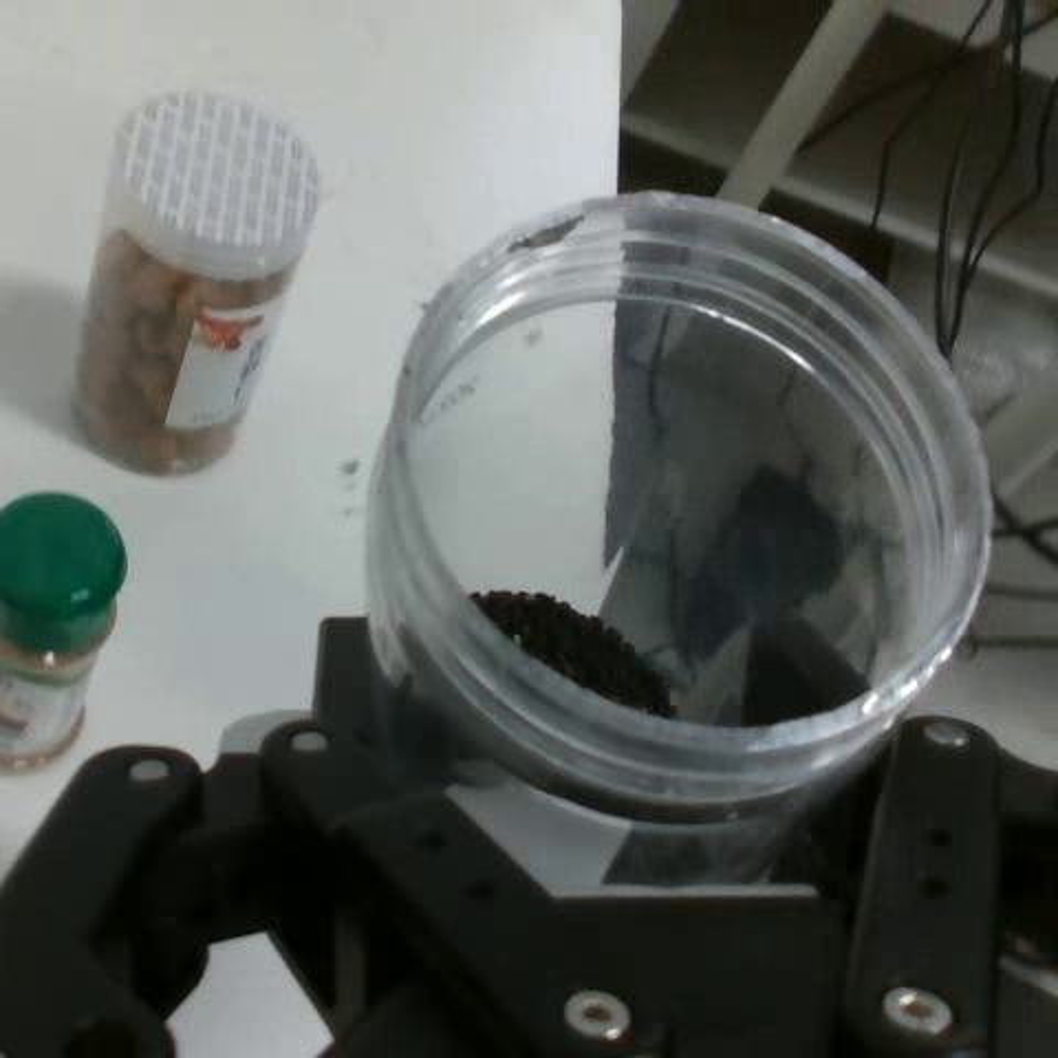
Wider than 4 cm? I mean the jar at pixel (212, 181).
Yep.

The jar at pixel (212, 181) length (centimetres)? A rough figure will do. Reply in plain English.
About 13 cm.

